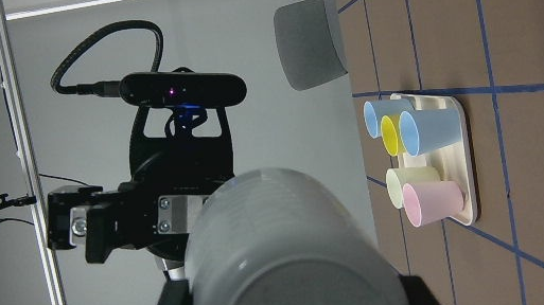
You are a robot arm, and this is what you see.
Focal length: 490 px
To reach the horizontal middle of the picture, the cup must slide left.
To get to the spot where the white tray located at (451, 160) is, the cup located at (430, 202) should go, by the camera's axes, 4.9 cm to the right, 6.8 cm up and 3.4 cm forward.
